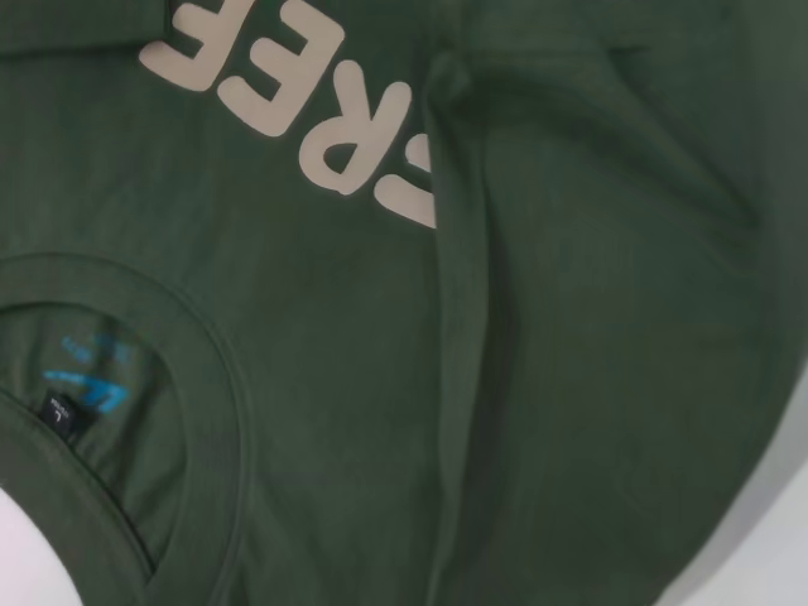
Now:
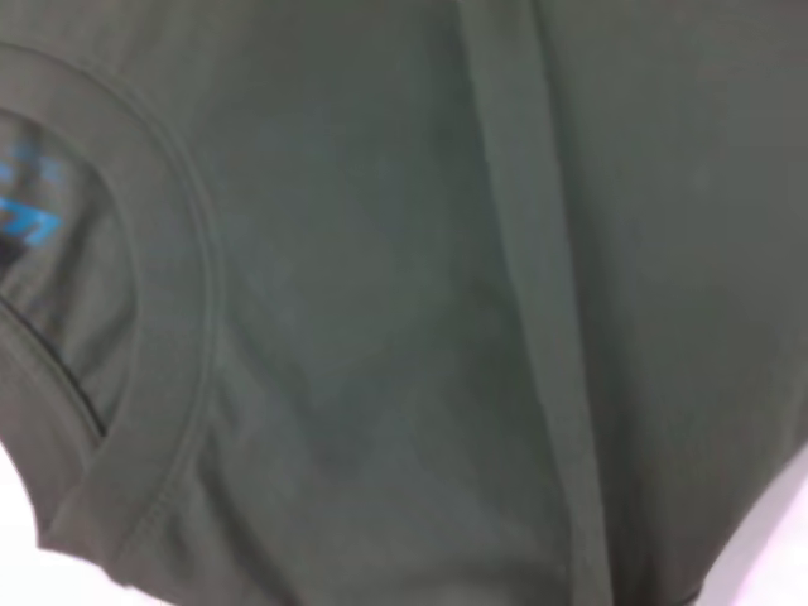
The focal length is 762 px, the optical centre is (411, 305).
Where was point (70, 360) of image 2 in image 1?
[129, 508]
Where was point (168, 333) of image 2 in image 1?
[209, 486]
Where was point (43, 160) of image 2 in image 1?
[117, 345]
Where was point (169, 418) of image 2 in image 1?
[207, 557]
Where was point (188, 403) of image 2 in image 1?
[223, 544]
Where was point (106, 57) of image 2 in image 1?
[171, 267]
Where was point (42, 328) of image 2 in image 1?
[108, 481]
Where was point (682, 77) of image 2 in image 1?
[609, 290]
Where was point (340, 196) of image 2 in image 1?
[348, 376]
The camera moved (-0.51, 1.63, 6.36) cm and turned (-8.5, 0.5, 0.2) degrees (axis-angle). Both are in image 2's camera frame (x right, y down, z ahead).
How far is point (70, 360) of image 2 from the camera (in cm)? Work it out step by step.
Same point in image 1: (129, 508)
Lens distortion: small
With the camera's turn undone = (129, 508) rotated by (8.5, -0.5, -0.2) degrees = (130, 392)
Disparity in x = 130 − 70 = 60 px
Pixels from centre = 130 − 411 = -281 px
Depth = (focal length × move right − pixels from centre × move ahead) / disparity = (762 × (-0.51) − (-281) × 6.36) / 60 = (-388.62 − (-1787.16)) / 60 = 1398.54 / 60 = 23.3 cm
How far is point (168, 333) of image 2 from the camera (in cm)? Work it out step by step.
Same point in image 1: (209, 486)
Lens distortion: small
With the camera's turn undone = (209, 486) rotated by (8.5, -0.5, -0.2) degrees = (207, 371)
Disparity in x = 207 − 168 = 39 px
Pixels from centre = 207 − 411 = -204 px
Depth = (focal length × move right − pixels from centre × move ahead) / disparity = (762 × (-0.51) − (-204) × 6.36) / 39 = (-388.62 − (-1297.44)) / 39 = 908.82 / 39 = 23.3 cm
